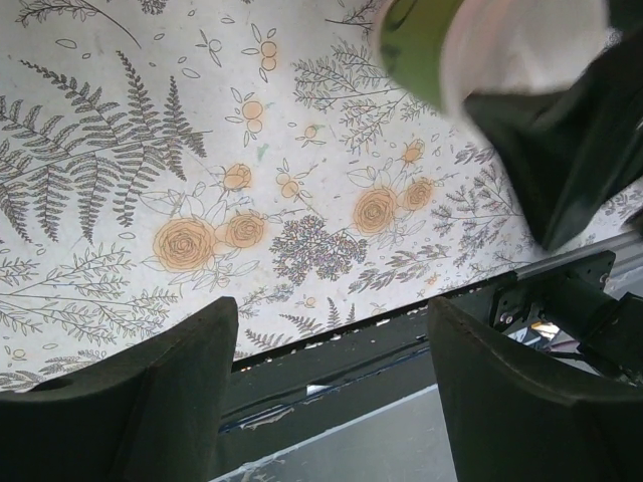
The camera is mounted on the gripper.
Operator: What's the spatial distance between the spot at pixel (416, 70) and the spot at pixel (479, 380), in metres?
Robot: Close to 0.168 metres.
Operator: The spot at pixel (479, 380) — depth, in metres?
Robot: Roughly 0.095 metres from the viewpoint.
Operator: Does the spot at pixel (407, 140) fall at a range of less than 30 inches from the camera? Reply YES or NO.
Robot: YES
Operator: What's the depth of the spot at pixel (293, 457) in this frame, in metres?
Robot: About 0.438 metres.
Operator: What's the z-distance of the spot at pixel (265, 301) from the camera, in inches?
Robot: 13.4 inches.
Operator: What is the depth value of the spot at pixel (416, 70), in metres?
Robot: Somewhere near 0.215 metres.
